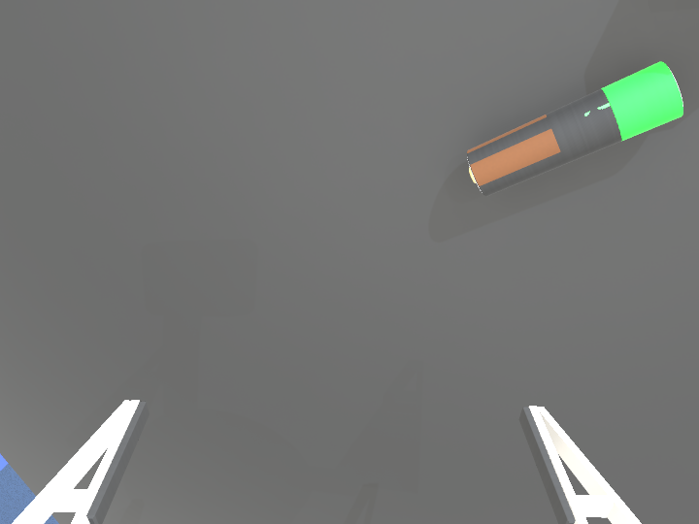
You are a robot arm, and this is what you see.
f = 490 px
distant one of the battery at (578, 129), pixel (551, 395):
Pixel (551, 395).
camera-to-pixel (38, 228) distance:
20.6 centimetres.
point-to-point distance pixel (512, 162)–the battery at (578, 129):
1.7 centimetres.
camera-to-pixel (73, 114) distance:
17.5 centimetres.
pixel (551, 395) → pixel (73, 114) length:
20.0 centimetres.
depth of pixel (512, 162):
12.9 centimetres.
